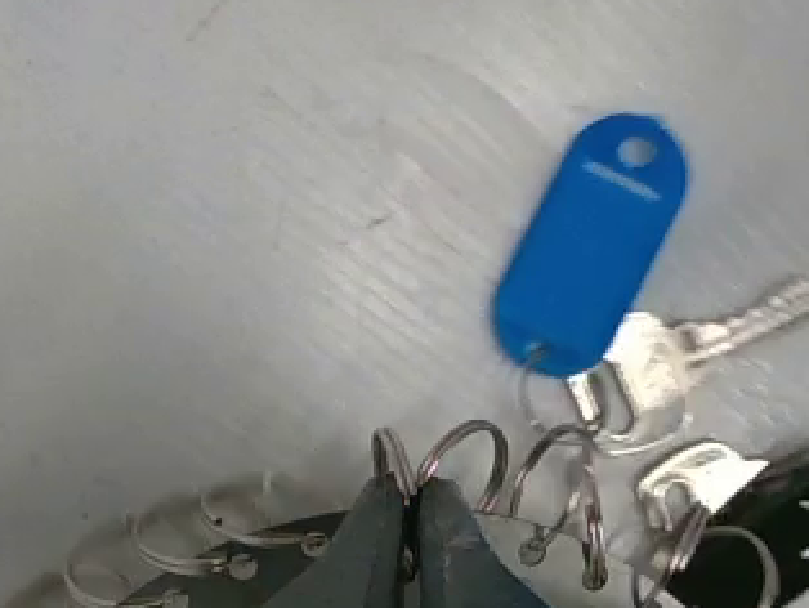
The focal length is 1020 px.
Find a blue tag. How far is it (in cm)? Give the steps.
Position in the image: (591, 240)
Edge pixels: (530, 364), (652, 120)
Span in the image = √((652 - 530)² + (364 - 120)²) = 273 px
Real span ≈ 4.8 cm
Depth = focal length · real span / span in the image = 1020 · 4.8 / 273 = 17.9 cm
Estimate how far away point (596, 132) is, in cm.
17.4
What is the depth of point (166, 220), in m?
0.164
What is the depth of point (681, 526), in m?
0.180
